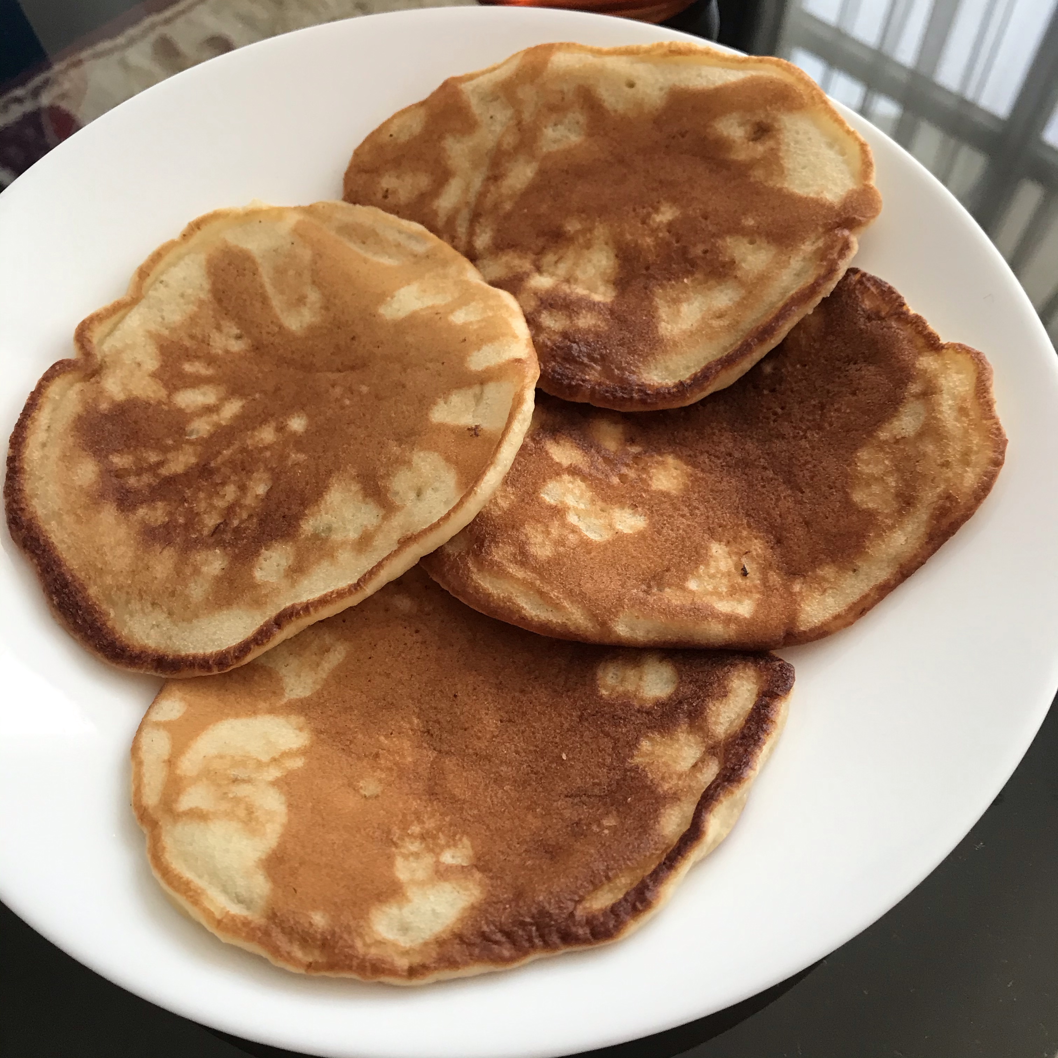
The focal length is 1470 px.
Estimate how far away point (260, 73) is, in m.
0.357
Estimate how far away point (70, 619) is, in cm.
30.4
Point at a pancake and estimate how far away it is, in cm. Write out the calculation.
Pixel: (444, 786)
Edge pixels: (138, 818), (767, 754)
Size in pixels = √((767 - 138)² + (818 - 754)²) = 632 px
Real size ≈ 12.3 cm
Distance = focal length × real size / size in pixels = 1470 × 12.3 / 632 = 28.6 cm
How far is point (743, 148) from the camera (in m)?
0.331
